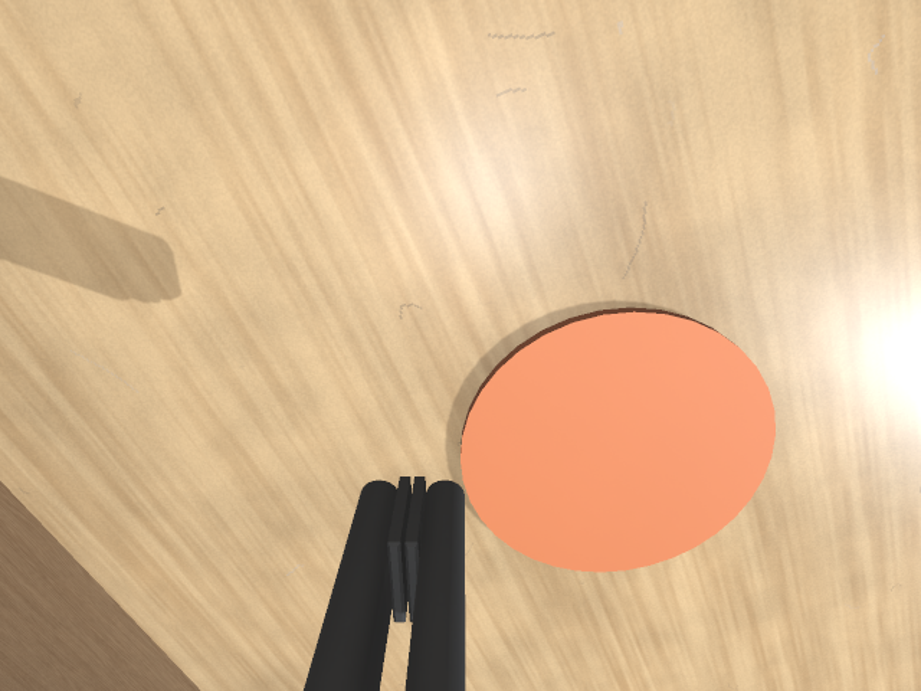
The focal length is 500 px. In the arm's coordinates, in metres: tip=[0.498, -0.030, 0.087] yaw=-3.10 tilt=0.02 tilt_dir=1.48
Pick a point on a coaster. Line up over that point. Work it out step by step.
Coaster: pixel (616, 439)
Spot straight below the gripper: (432, 373)
Error right in the picture ≈ 0.058 m
Error up in the picture ≈ -0.022 m
Picture right, in the arm's axes = (cos(yaw), sin(yaw)) = (cos(-3.10), sin(-3.10)) = (-0.999, -0.042)
Picture up, in the arm's axes = (-sin(yaw), cos(yaw)) = (0.042, -0.999)
Move = error right · picture right + error up · picture up = 0.058 · (-0.999, -0.042) + (-0.022) · (0.042, -0.999) = (-0.059, 0.020) m
Target = tip + move = (0.498, -0.030) + (-0.059, 0.020) = (0.439, -0.010) m
Length of the move = √((-0.059)² + 0.020²) = 0.062 m
Lined up already (within 0.02 m)? 0.062 ≥ 0.02, so no
